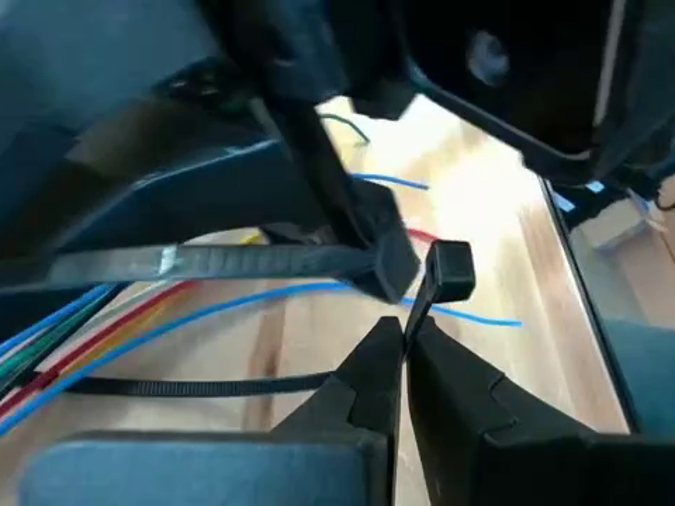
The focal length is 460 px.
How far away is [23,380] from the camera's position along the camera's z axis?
0.416ft

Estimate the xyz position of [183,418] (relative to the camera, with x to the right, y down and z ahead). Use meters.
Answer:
(-0.049, 0.053, 0.147)

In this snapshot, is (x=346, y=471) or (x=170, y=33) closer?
(x=346, y=471)

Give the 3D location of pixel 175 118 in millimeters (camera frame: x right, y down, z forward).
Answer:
(-31, -26, 88)

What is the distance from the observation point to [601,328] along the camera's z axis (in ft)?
1.05

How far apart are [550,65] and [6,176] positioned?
8.3 cm

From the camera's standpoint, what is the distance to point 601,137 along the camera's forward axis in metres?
0.07

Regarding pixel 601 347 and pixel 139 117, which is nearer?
pixel 139 117

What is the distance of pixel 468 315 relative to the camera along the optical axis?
24.1cm

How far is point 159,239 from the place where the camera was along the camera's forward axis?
0.10m

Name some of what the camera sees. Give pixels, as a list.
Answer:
- thin black zip tie (186, 387)

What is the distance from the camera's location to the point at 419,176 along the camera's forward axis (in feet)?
0.96

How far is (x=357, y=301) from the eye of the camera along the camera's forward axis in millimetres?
208

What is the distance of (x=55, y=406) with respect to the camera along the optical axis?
0.13m

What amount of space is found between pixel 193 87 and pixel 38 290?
4.6 centimetres

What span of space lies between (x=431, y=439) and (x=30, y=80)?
0.08m
